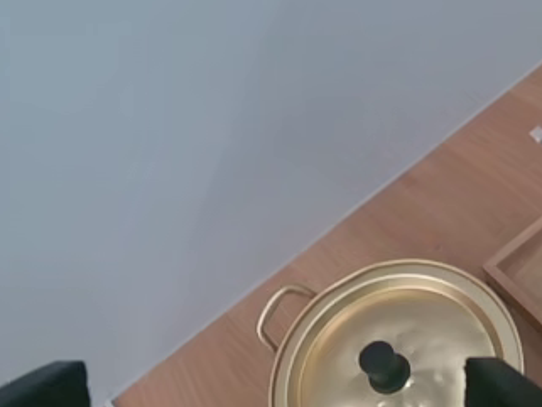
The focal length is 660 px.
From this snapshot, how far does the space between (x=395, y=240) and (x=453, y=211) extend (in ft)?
0.182

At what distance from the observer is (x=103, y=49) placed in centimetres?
42.8

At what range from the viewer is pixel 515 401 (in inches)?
3.51

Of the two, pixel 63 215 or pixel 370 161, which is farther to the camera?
pixel 370 161

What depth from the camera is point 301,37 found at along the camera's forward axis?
485mm

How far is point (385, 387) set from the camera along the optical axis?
394mm

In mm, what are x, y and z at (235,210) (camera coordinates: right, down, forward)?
(-28, 6, 547)

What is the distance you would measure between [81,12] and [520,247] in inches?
13.42

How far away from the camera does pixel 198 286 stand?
574mm

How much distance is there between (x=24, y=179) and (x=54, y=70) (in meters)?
0.080

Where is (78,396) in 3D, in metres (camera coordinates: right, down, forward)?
(-0.033, 0.033, 0.115)

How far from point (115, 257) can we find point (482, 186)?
0.308 meters

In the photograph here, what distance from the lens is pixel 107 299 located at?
539 mm

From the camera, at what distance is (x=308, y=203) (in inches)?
22.75

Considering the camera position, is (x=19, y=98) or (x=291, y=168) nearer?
(x=19, y=98)

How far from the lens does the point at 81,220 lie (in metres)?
0.489

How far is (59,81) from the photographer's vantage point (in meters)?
0.427

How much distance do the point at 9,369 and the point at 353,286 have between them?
28.2 cm

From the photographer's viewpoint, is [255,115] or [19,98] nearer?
[19,98]

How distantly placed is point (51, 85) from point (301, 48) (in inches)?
6.89

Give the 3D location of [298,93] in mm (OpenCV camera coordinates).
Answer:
(22, -84, 510)
